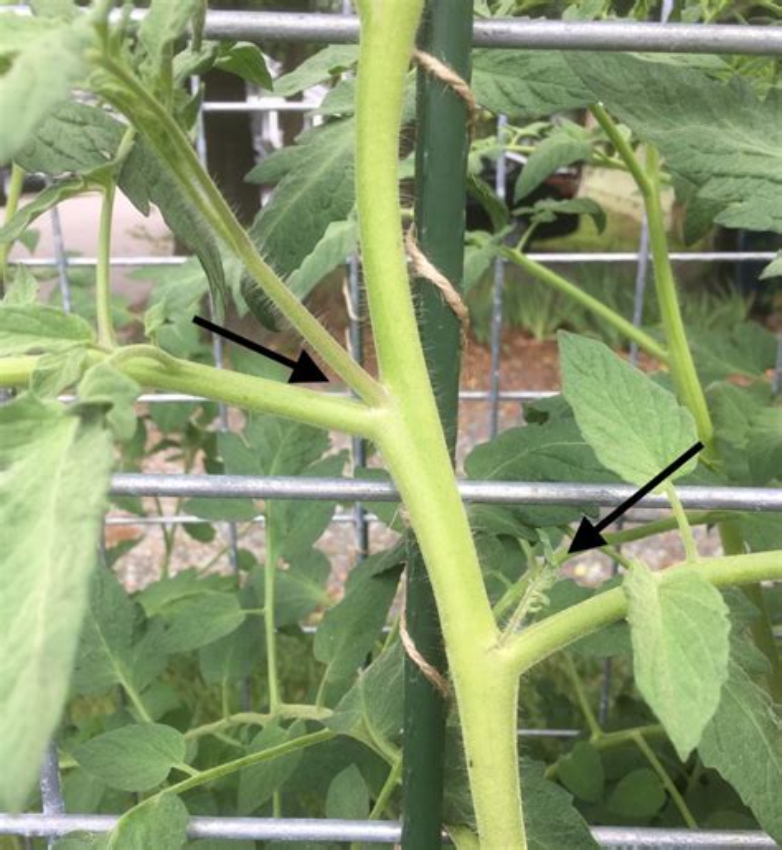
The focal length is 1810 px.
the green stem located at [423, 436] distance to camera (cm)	56.0
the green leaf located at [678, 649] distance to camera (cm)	51.9
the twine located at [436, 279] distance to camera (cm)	59.7
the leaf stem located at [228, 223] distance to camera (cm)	53.7
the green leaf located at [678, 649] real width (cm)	2.7
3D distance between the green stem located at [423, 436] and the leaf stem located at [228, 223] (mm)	89
